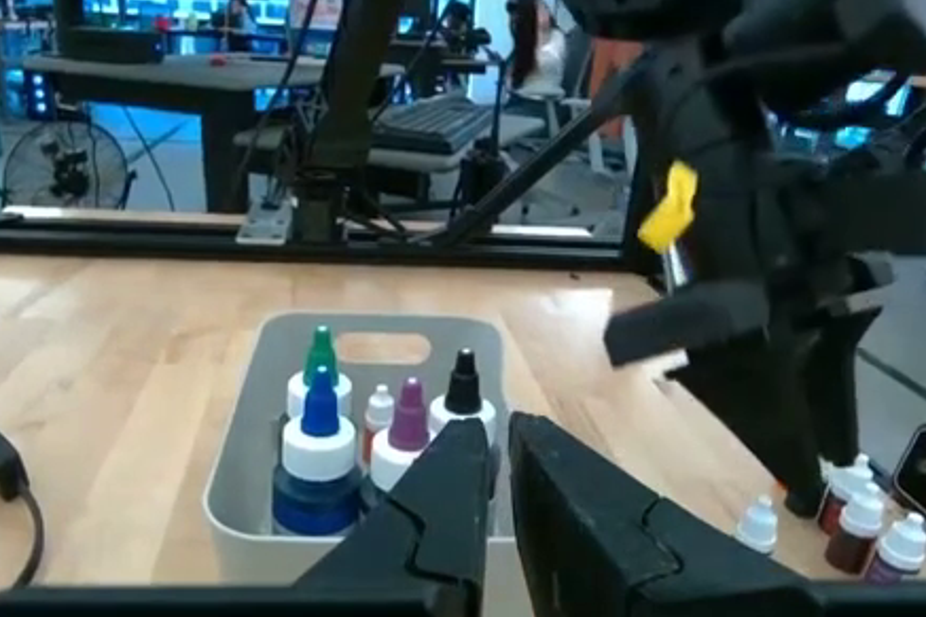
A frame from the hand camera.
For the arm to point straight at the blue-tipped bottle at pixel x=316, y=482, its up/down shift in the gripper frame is 9.2 cm down.
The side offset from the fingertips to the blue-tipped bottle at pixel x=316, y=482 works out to 5.2 cm to the left.
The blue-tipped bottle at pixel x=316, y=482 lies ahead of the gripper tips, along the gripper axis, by 12.3 cm.
